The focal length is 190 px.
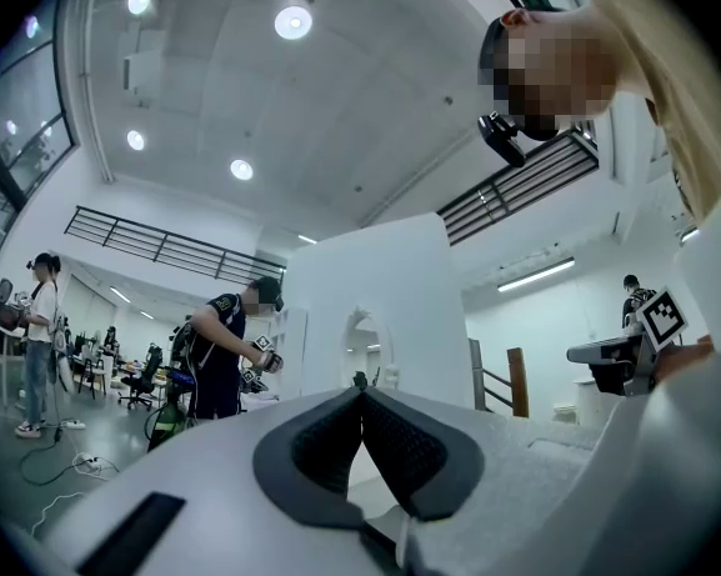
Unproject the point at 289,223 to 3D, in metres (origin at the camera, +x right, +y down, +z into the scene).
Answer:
(-2.466, -2.258, 6.159)

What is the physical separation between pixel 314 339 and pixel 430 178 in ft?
17.64

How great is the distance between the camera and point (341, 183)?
5.23 m

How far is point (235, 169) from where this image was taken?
363.3cm

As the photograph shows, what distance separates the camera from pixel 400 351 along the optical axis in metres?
1.05

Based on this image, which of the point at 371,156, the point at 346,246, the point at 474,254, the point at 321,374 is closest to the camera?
the point at 321,374

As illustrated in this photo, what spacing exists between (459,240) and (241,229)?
18.343ft

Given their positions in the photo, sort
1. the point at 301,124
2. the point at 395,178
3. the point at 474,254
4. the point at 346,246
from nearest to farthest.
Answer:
the point at 346,246
the point at 474,254
the point at 301,124
the point at 395,178

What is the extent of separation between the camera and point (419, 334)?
0.99 metres

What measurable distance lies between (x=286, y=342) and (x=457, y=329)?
1.98 m

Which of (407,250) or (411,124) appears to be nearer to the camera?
(407,250)

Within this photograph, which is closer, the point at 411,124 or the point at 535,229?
the point at 535,229

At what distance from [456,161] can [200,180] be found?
24.058 ft

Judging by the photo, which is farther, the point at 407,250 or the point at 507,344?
the point at 507,344

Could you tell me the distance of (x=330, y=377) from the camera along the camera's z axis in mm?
1593

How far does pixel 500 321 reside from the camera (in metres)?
2.81

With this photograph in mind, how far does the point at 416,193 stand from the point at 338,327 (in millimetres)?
5222

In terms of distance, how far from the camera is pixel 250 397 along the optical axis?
194.9 centimetres

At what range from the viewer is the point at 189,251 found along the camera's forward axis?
3.77m

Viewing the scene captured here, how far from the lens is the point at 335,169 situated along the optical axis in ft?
15.79

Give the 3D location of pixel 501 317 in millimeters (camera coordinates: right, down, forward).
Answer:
(2450, 515, 2804)

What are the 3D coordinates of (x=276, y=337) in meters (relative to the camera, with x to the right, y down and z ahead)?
(-1.172, 0.697, 2.474)

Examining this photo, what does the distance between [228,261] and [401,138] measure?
5468 mm
